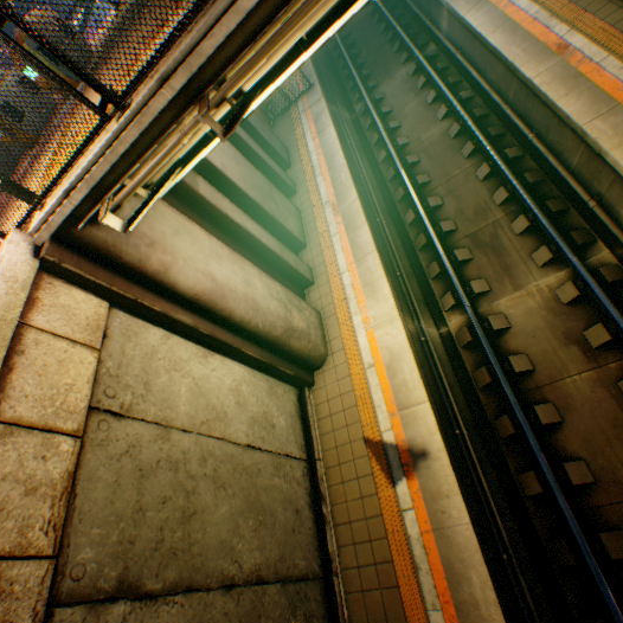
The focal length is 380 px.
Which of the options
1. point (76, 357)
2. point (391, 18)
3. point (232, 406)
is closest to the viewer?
point (76, 357)

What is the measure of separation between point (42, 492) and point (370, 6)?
2140cm

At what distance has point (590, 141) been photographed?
7.54 metres

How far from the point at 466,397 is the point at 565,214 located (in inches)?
172

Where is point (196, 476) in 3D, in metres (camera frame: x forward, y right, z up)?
(5.40, -1.70, -2.41)

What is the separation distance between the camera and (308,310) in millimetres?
9104

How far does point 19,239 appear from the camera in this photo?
4600mm

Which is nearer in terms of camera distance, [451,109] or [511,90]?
[511,90]

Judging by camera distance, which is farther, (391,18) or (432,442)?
(391,18)

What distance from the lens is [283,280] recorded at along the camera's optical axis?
9.62m

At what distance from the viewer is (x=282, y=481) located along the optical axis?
6855 millimetres

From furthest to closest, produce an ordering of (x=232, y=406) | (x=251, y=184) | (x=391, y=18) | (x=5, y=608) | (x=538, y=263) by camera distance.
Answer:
(x=391, y=18) > (x=251, y=184) > (x=538, y=263) > (x=232, y=406) > (x=5, y=608)

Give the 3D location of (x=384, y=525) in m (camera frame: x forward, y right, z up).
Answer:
(6.62, 1.25, -3.73)

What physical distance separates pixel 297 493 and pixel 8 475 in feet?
15.7

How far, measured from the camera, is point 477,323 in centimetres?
807

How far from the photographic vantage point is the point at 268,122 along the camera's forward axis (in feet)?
51.4

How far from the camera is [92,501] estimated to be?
162 inches

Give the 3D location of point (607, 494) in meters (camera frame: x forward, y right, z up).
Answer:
(6.11, 4.58, -2.85)

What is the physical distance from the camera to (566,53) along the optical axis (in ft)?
28.0

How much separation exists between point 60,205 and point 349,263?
6619mm

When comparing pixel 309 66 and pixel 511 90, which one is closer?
pixel 511 90

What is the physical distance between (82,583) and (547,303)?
863cm

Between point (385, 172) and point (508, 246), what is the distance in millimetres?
5020
